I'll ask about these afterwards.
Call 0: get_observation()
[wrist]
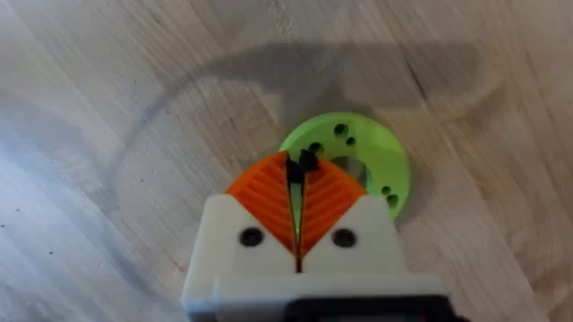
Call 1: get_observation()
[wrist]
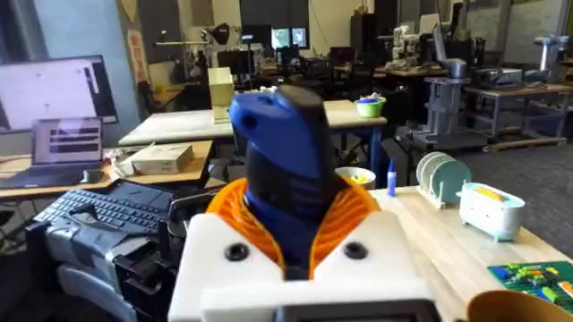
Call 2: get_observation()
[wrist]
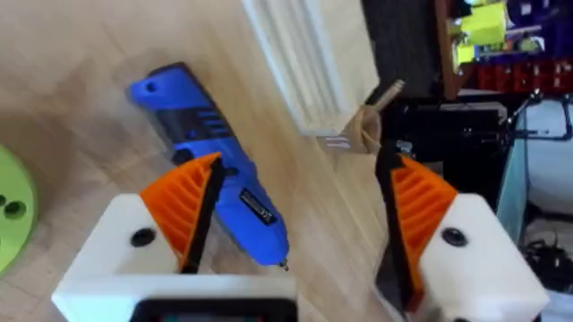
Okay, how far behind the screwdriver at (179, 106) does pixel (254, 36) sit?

approximately 0.101 metres

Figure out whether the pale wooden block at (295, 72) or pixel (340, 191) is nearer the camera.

the pale wooden block at (295, 72)

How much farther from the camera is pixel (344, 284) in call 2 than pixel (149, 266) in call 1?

0.094 metres

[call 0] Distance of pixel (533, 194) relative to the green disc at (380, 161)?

approximately 0.122 metres

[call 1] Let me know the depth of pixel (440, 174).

approximately 0.868 metres

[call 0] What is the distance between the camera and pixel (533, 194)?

approximately 0.236 metres

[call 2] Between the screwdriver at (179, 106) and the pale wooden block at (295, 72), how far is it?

approximately 0.147 metres

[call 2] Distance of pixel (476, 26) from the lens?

approximately 1.176 metres

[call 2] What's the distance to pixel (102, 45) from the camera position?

approximately 0.228 metres

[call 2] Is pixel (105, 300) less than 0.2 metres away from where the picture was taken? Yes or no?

yes

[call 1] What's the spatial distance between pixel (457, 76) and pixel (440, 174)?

approximately 3.482 metres

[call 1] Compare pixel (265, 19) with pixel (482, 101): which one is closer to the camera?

pixel (482, 101)

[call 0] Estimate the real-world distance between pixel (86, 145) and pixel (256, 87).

approximately 0.119 metres

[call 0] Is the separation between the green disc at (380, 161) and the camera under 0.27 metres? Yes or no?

yes

